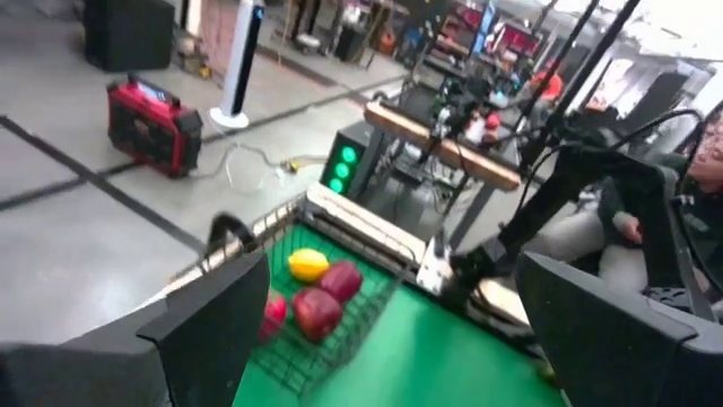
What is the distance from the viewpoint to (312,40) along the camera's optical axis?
214.01 inches

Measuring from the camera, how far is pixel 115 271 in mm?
1475

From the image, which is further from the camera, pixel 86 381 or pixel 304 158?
pixel 304 158

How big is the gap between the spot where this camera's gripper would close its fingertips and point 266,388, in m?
0.43

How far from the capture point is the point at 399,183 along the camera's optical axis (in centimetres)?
271.5

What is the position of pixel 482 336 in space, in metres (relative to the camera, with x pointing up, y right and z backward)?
(-0.243, 0.225, -0.688)

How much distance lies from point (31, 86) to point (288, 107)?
6.200ft

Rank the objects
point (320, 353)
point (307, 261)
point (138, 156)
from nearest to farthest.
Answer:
point (320, 353) < point (307, 261) < point (138, 156)

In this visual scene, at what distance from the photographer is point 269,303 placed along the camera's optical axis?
0.50m

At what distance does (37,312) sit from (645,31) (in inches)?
217.18

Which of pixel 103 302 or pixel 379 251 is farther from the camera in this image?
pixel 103 302

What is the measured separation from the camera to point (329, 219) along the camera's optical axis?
31.31 inches

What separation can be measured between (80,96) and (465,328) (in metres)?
2.91

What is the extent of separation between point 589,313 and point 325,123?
11.927ft

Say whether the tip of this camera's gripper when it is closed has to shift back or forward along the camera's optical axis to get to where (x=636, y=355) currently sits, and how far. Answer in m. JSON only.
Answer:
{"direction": "back", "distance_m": 0.044}

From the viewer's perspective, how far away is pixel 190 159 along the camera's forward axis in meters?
2.07

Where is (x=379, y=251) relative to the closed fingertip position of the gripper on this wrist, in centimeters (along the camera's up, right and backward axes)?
(-7.3, 2.2, -65.8)

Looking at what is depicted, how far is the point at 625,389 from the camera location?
0.224 ft

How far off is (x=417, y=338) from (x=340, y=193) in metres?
1.70

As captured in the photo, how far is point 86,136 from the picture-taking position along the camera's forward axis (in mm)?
2120

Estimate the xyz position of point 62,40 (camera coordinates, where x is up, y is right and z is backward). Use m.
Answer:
(1.387, -2.498, -3.005)

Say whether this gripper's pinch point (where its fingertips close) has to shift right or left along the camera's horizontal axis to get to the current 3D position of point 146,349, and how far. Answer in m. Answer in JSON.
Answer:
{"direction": "left", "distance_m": 0.044}

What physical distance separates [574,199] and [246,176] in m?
2.14

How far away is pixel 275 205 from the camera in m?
2.25

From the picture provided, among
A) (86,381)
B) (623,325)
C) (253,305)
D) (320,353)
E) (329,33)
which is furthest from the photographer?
(329,33)

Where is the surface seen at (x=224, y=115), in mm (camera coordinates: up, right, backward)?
(745, -1137, -2971)

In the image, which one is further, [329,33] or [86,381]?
[329,33]
